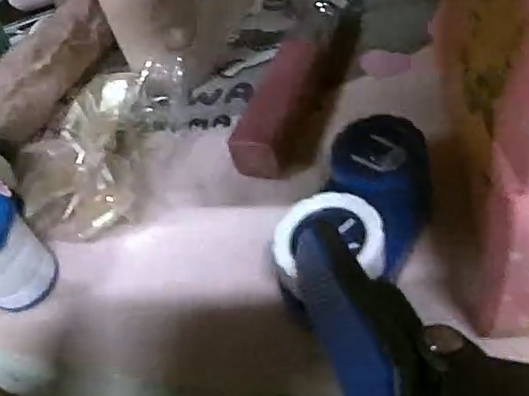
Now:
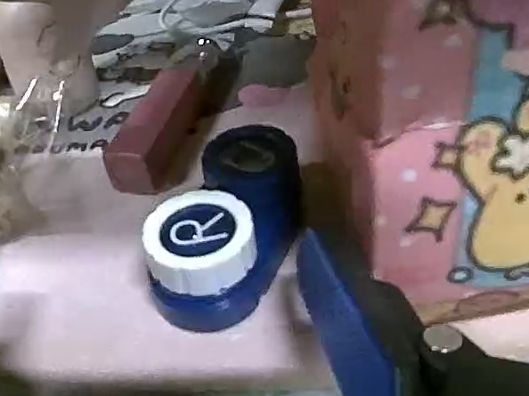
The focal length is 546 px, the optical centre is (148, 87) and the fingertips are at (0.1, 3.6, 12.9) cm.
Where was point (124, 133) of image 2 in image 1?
[248, 116]
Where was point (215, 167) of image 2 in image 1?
[344, 162]
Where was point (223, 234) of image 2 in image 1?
[354, 243]
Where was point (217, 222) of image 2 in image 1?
[348, 228]
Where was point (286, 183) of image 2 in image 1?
[416, 182]
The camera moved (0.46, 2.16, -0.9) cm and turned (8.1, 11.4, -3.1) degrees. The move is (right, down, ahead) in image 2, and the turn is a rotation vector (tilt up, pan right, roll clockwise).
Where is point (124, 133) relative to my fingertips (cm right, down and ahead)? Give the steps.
In image 1: (248, 116)
Lens distortion: small
Corrected for the turn = (248, 116) rotated by (-8.1, -11.4, 3.1) degrees = (135, 196)
Parallax in y = 196 − 133 = 63 px
Pixels from centre = 196 − 87 = 109 px
Depth = (focal length × move down − pixels from centre × move ahead) ÷ parallax = (546 × 2.16 − 109 × (-0.9)) ÷ 63 = (1179.36 − (-98.1)) ÷ 63 = 1277.46 ÷ 63 = 20.3 cm
Right of the camera = (x − centre x) × depth ÷ focal length = (124 − 148) × 20.3 ÷ 546 = -0.9 cm
Down from the camera = (y − centre y) × depth ÷ focal length = (133 − 87) × 20.3 ÷ 546 = 1.7 cm
From the fingertips = (right, down, depth) − fingertips = (-0.9, 1.7, 20.3) − (0.1, 3.6, 12.9) = (-1.0, -1.9, 7.4) cm
Between the fingers? no
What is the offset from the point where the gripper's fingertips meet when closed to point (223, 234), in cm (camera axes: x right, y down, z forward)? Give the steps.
In image 1: (354, 243)
Lens distortion: too large to triangulate
Depth ≈ 13.6 cm
Right of the camera ≈ 2.0 cm
Down from the camera ≈ 3.8 cm
From the fingertips = (right, down, depth) − fingertips = (2.0, 3.8, 13.6) − (0.1, 3.6, 12.9) = (1.9, 0.2, 0.7) cm
Between the fingers? maybe
